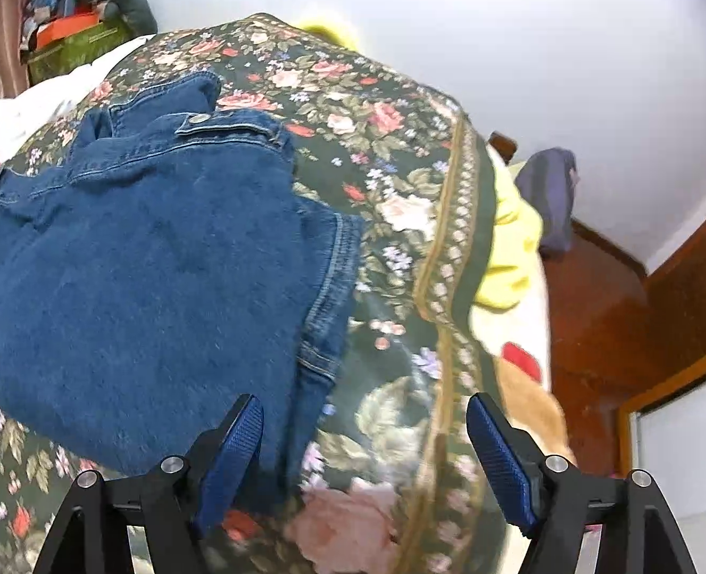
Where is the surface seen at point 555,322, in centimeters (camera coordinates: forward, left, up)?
(105.0, -75.2, -12.1)

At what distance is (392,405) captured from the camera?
16.8 cm

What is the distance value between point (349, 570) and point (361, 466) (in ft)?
0.192

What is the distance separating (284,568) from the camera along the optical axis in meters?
0.117

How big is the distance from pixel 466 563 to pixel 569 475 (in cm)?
11.9

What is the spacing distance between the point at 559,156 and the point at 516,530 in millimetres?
1421

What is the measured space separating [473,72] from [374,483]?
140.9cm

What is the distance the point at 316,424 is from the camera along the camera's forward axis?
0.160 meters

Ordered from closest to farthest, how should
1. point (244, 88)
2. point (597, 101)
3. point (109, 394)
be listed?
point (109, 394)
point (244, 88)
point (597, 101)

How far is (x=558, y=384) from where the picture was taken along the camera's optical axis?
35.25 inches

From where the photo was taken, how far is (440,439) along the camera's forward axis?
156 millimetres

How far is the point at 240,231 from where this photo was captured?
184 millimetres

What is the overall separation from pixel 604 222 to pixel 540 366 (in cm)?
159.8

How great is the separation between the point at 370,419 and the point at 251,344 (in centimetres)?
7.4

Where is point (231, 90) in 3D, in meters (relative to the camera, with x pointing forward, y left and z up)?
(0.444, 0.201, 0.327)

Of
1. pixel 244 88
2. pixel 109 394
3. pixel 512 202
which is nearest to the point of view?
pixel 109 394

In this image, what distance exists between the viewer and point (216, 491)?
6.5cm

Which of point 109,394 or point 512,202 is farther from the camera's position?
point 512,202

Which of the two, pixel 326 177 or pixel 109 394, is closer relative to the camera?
pixel 109 394

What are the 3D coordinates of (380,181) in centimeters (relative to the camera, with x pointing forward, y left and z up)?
(31.6, -2.6, 10.5)

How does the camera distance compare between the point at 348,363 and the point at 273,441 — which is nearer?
the point at 273,441

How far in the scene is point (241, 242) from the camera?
0.599 ft

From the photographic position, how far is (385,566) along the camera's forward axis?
4.69 inches
